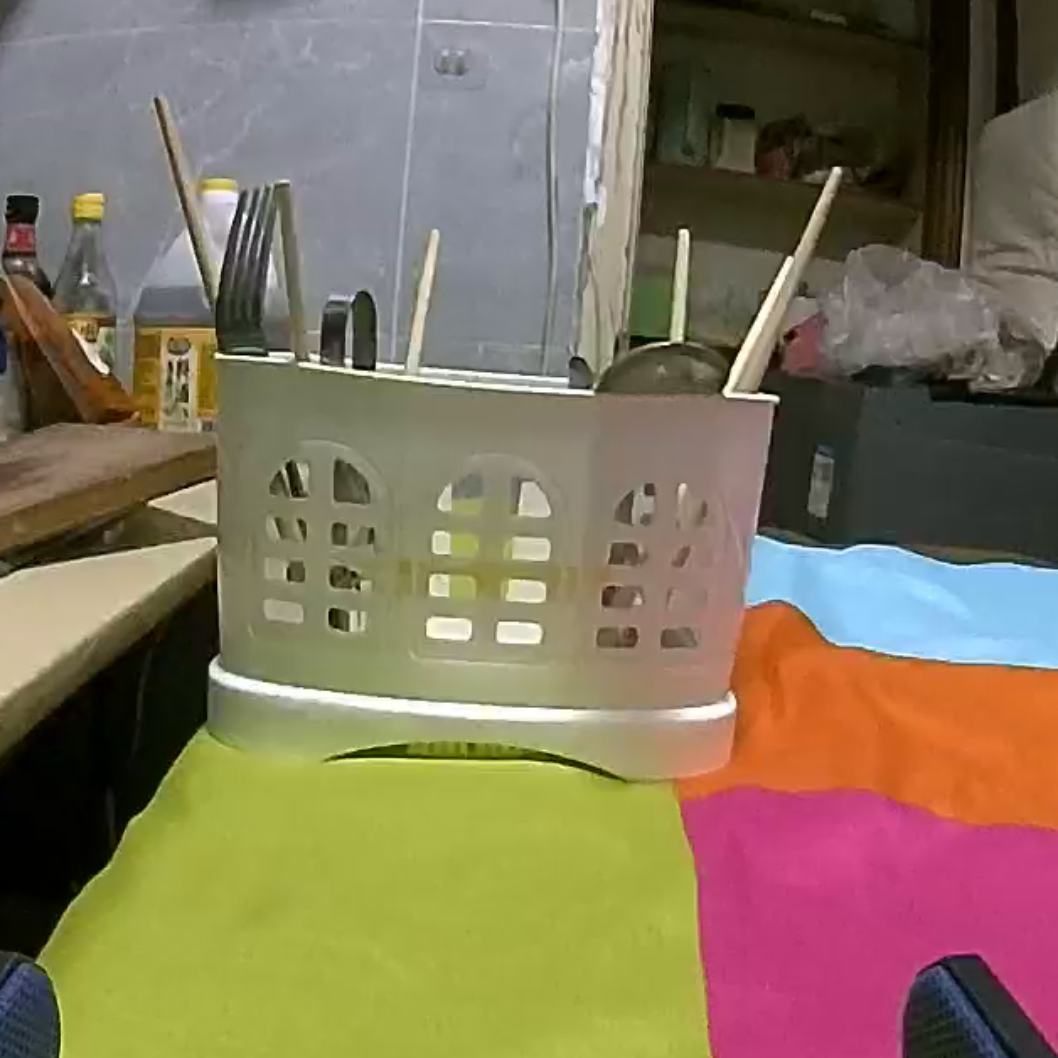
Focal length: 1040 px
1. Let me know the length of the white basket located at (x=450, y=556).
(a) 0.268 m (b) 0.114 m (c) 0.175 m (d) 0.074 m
c
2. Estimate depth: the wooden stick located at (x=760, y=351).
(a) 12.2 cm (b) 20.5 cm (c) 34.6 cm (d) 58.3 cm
c
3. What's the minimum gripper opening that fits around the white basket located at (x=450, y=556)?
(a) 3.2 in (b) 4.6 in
b
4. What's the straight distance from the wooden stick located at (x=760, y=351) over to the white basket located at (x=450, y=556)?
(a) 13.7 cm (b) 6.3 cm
a
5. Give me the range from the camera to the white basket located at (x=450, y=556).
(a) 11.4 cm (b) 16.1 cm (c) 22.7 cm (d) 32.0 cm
d
